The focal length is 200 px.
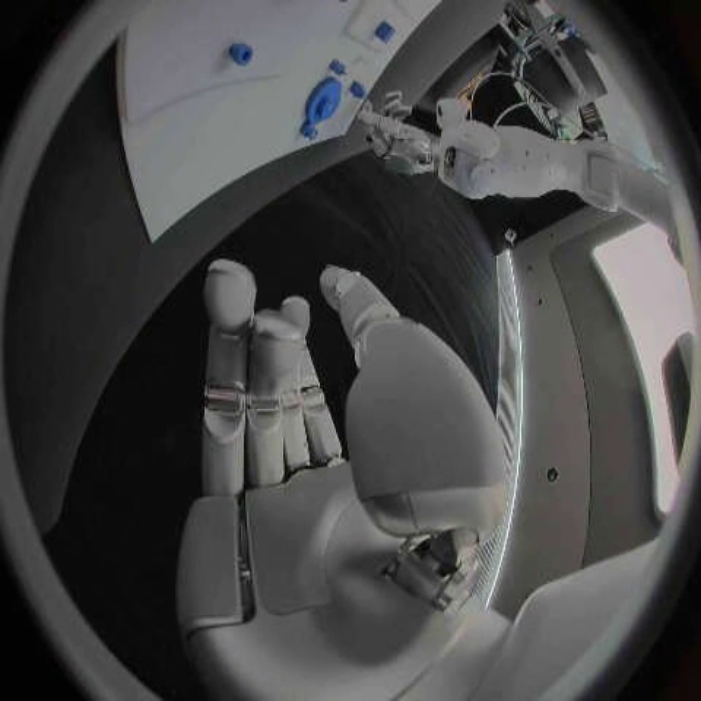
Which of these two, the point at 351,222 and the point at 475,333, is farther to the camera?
the point at 475,333

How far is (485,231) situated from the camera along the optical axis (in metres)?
2.349

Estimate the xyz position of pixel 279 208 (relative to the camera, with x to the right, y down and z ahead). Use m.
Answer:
(-0.236, -0.411, 0.620)

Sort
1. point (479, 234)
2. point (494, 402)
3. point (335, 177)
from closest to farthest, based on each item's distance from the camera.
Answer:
point (335, 177)
point (494, 402)
point (479, 234)

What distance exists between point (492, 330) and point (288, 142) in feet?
6.654

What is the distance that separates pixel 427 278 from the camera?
1052 millimetres

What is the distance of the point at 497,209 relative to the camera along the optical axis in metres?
2.055

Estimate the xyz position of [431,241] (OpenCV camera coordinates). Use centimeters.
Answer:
(58.5, -58.9, 118.4)

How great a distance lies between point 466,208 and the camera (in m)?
1.988

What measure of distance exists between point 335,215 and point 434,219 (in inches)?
38.23

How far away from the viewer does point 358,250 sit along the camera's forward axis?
0.793 meters

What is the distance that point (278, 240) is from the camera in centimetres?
59.9

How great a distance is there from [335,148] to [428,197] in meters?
1.368

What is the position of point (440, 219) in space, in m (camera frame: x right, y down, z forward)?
(0.775, -0.851, 1.364)

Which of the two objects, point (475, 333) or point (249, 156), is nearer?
point (249, 156)

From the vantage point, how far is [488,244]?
224.7 centimetres

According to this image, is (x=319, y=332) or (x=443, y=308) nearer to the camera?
(x=319, y=332)

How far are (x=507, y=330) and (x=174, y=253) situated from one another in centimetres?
234.9

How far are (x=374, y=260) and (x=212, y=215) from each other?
72.3cm

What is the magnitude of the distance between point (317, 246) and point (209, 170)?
22.41 inches

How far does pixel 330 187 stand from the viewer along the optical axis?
30.48 inches

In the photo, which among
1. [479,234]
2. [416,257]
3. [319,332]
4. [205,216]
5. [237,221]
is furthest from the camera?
[479,234]

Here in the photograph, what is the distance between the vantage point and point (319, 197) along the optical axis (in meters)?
0.728
